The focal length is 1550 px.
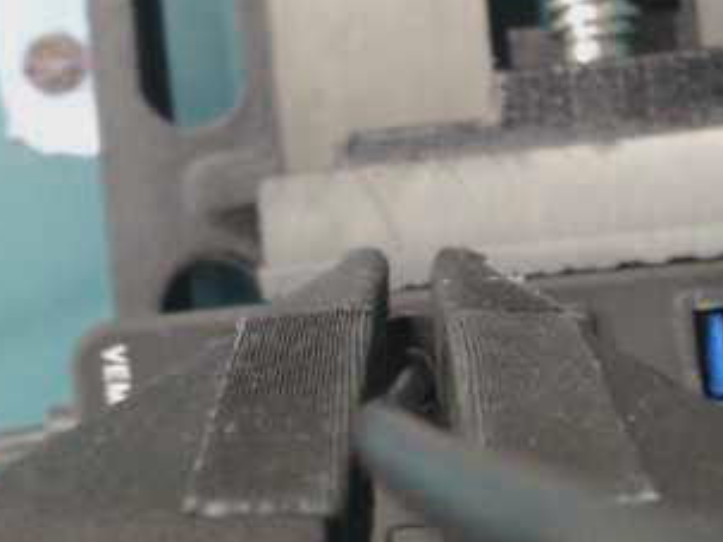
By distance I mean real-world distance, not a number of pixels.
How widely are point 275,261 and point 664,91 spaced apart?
5.8cm

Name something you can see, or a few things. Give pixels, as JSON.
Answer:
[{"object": "USB", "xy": [409, 385]}]

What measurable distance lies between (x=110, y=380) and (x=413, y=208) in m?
0.046

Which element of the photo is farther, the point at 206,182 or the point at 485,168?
the point at 206,182

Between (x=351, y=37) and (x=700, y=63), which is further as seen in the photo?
(x=351, y=37)

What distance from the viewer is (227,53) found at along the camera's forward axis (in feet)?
0.859

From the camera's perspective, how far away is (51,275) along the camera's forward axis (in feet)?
0.860

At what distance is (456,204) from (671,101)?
0.033 meters

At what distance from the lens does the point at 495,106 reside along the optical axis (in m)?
0.212

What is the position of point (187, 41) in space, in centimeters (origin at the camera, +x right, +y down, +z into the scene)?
(-2.9, -3.9, 26.3)

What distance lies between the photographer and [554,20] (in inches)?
8.63

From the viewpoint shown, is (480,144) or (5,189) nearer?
(480,144)

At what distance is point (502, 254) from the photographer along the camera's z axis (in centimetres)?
20.5

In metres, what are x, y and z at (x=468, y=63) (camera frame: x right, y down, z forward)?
(0.016, -0.031, 0.230)

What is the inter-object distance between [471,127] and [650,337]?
0.123ft

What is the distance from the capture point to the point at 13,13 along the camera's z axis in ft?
0.867

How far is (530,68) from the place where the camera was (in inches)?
8.35

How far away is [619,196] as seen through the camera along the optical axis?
0.205 m
